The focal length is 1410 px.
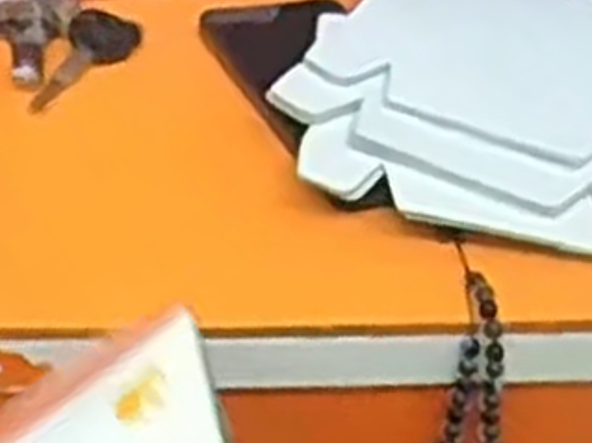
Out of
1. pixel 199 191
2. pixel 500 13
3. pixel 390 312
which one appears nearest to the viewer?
pixel 390 312

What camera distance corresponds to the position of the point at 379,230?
584 mm

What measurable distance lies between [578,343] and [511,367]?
2.9 cm

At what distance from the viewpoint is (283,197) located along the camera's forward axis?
24.04 inches

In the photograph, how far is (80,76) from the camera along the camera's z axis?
2.173 feet

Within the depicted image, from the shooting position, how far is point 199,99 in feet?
2.17

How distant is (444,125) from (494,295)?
106 mm

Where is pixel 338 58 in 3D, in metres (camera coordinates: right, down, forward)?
(0.020, -0.076, 0.655)

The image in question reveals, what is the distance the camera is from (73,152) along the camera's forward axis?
2.069 feet

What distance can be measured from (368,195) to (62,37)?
0.19 meters

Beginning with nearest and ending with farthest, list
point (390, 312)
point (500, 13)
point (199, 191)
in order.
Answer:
point (390, 312) → point (199, 191) → point (500, 13)

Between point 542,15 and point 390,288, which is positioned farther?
point 542,15

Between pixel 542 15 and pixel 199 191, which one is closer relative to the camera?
pixel 199 191

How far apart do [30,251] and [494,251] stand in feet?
0.62

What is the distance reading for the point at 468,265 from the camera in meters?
0.57

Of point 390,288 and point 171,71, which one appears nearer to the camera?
point 390,288

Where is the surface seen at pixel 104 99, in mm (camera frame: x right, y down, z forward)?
(-87, -56, 656)

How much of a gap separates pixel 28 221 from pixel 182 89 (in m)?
0.11

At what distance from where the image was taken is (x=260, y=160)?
632 millimetres

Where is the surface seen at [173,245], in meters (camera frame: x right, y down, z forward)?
(-0.050, 0.010, 0.594)

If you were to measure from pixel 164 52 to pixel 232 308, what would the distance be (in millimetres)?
166

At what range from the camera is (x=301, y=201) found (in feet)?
1.97

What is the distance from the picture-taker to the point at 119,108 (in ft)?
2.14
